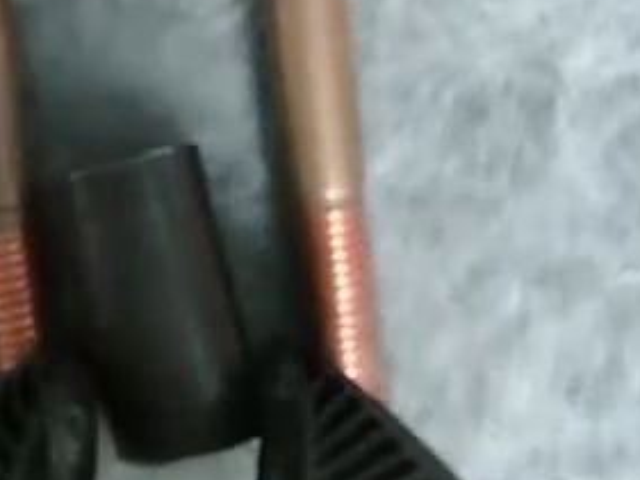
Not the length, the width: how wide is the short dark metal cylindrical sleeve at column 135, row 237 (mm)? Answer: 18 mm
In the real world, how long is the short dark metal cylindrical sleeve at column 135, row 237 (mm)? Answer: 33 mm
